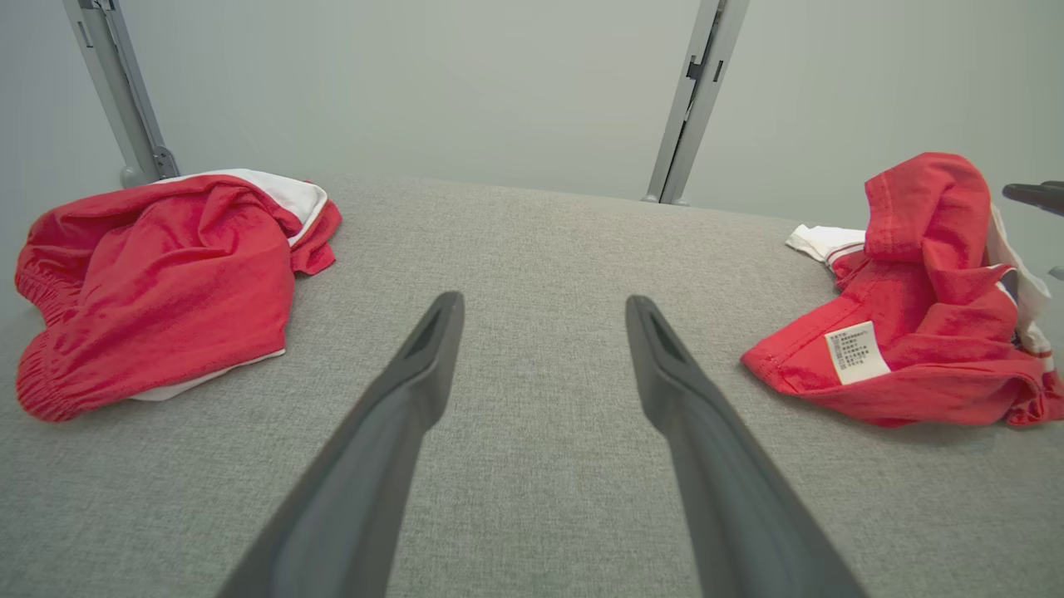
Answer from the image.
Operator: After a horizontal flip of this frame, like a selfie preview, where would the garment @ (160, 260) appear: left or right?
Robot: Right
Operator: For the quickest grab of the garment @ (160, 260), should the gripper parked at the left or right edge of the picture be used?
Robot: Left
